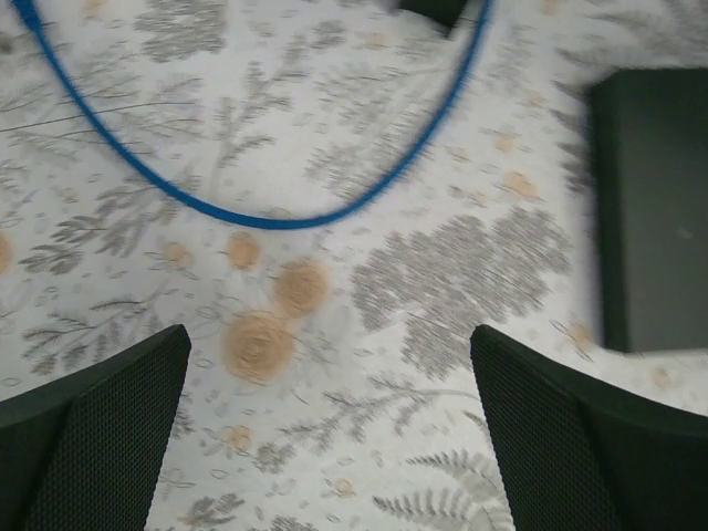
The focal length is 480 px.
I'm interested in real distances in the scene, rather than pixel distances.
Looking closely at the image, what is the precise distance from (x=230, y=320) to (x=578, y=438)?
21.2 centimetres

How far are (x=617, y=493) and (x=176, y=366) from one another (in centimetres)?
11.1

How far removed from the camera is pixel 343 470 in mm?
269

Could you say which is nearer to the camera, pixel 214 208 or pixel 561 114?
pixel 214 208

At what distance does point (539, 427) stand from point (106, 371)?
0.09 metres

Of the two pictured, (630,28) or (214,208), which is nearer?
(214,208)

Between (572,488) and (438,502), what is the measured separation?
20.8 cm

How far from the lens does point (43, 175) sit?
26.1cm

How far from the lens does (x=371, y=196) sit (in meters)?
0.27

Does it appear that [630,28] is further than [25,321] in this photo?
Yes

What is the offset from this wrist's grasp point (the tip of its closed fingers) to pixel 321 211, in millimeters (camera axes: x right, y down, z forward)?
(-12, -51, 124)

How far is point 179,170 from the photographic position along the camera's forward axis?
26.7cm

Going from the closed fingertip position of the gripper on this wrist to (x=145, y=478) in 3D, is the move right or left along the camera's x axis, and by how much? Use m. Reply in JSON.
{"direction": "left", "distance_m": 0.043}

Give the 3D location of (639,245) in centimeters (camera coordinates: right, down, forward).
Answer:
(15.5, -1.1, 26.1)

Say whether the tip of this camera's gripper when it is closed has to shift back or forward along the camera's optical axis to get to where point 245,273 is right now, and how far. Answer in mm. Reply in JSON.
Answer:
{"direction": "forward", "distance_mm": 119}

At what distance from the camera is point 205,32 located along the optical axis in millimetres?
272

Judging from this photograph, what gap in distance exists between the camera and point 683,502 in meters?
0.06

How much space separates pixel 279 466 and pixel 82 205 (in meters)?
0.18

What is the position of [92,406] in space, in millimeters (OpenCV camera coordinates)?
(-49, 27, 87)

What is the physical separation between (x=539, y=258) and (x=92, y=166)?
0.863 feet

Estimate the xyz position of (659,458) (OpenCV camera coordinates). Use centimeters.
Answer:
(4.1, 2.6, 6.4)

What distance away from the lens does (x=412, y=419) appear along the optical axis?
10.76 inches

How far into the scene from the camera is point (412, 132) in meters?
0.28

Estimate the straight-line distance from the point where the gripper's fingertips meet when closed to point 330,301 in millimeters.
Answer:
123

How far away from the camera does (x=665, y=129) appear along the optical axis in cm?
26.6
